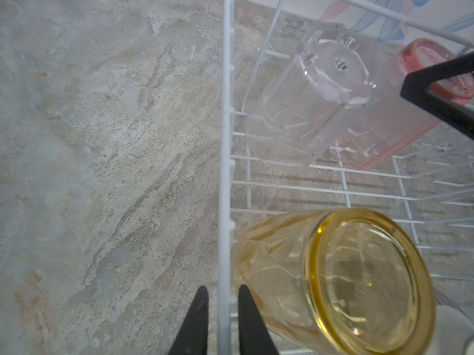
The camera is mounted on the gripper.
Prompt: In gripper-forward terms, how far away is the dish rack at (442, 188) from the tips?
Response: 7.4 in

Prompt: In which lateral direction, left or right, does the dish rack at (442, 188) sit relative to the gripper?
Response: Right

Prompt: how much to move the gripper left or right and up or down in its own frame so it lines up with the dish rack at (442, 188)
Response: Right by 12.6 in; down by 1.9 in

